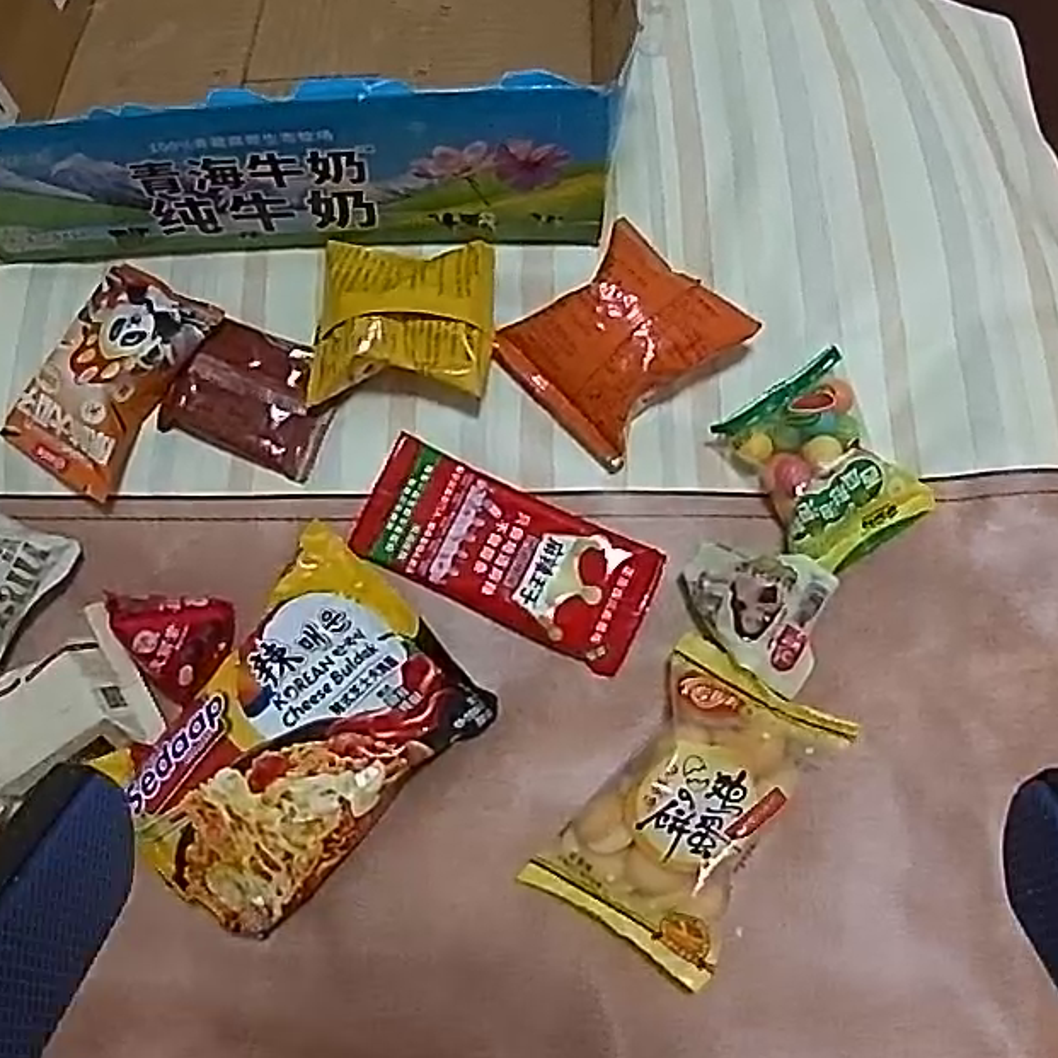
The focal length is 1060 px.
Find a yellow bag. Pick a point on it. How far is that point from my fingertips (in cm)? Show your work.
Where the fingertips would meet: at (575, 758), depth ≈ 12.9 cm
Yellow bag: at (389, 310), depth ≈ 48.4 cm
Forward = object depth - fingertip depth = 48.4 - 12.9 = 35.5 cm
Right of the fingertips ≈ -8.4 cm
Down from the fingertips ≈ -11.0 cm
Distance = √(forward² + right² + down²) = √(35.5² + (-8.4)² + (-11.0)²) = 38.1 cm
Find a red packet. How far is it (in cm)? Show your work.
Location: (578, 588)
Opposite edges: (375, 486), (642, 619)
Span in pixels = √((642 - 375)² + (619 - 486)²) = 298 px
Actual span ≈ 13.8 cm
Depth = focal length · actual span / span in pixels = 1060 · 13.8 / 298 = 49.1 cm
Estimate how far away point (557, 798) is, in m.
0.442
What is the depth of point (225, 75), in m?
0.570
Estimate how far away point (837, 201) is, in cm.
53.7
